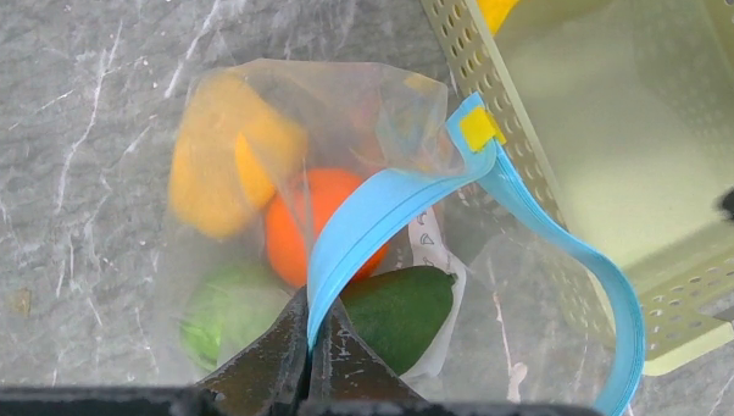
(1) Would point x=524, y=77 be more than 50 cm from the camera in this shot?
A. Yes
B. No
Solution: B.
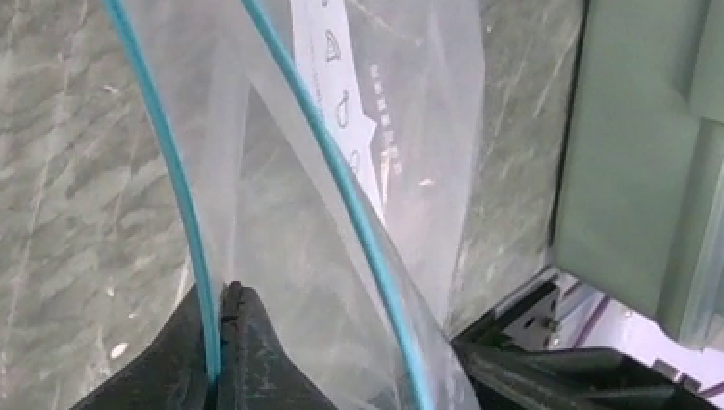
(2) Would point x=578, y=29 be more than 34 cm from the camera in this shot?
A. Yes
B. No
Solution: A.
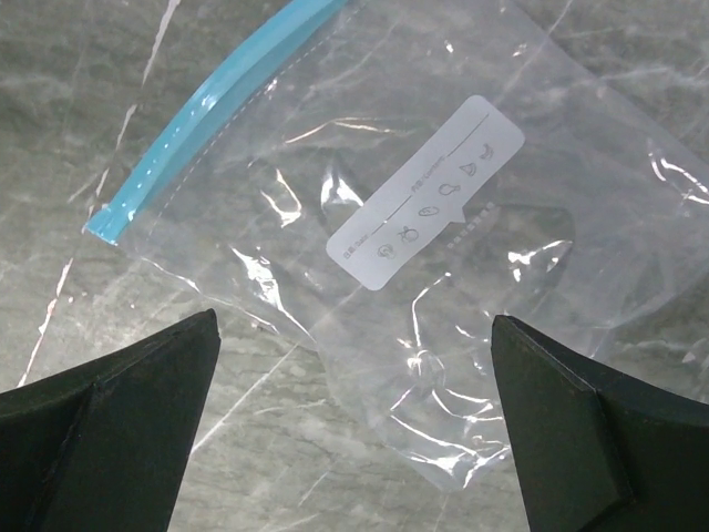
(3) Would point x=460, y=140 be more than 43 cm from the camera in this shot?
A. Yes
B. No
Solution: B.
